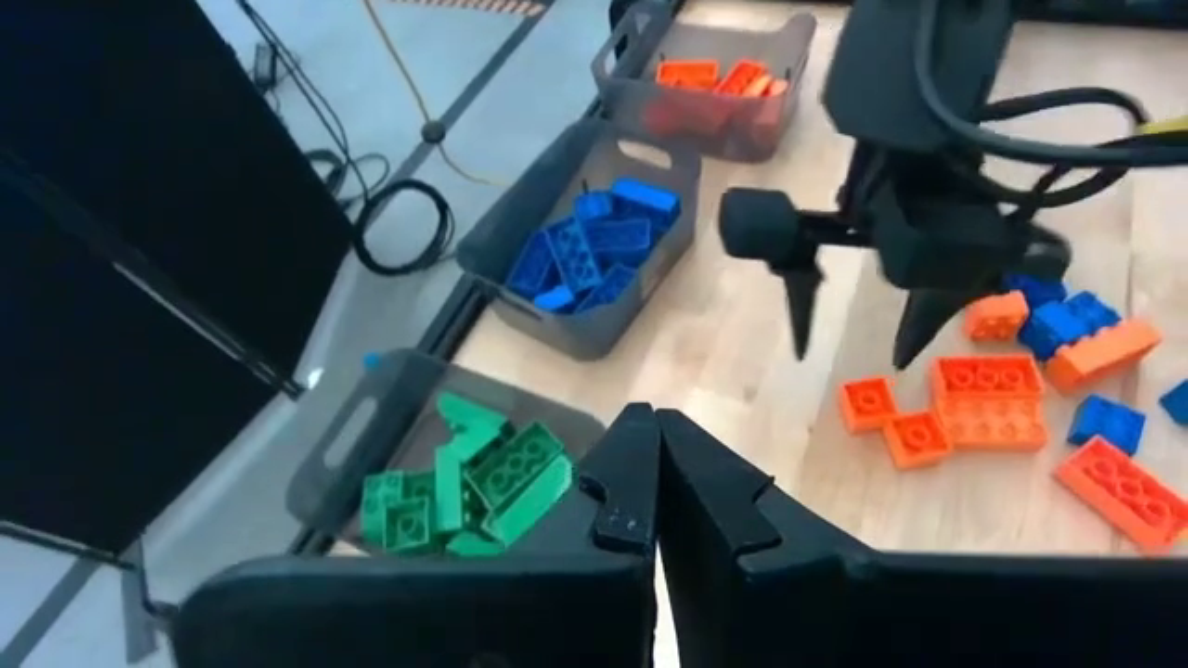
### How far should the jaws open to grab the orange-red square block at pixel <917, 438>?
4.0 centimeters

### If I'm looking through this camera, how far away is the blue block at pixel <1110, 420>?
39.4 centimeters

